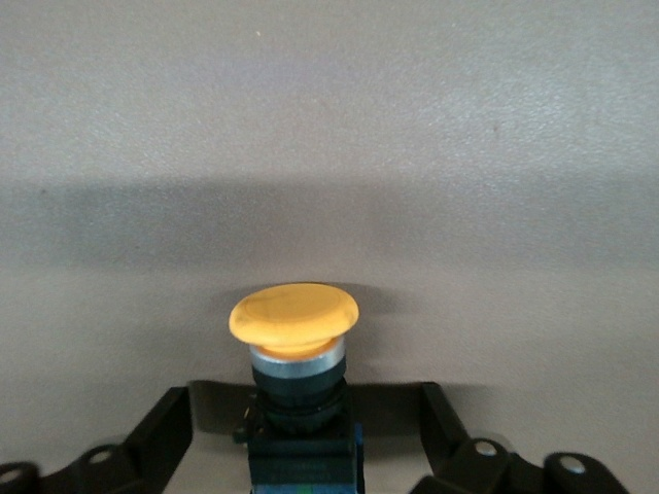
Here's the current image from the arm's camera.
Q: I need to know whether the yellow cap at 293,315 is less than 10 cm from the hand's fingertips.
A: yes
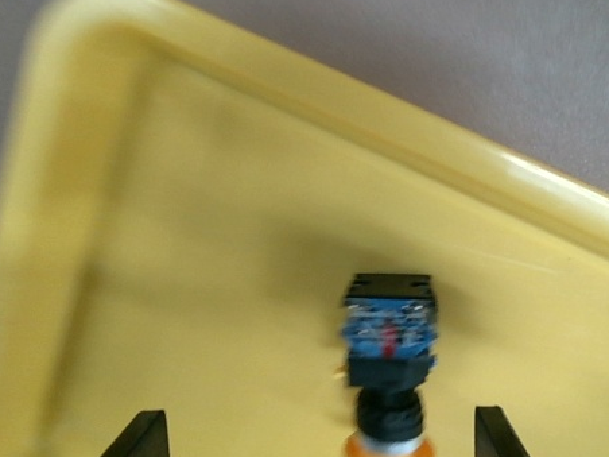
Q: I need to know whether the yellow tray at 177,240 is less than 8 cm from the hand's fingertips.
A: no
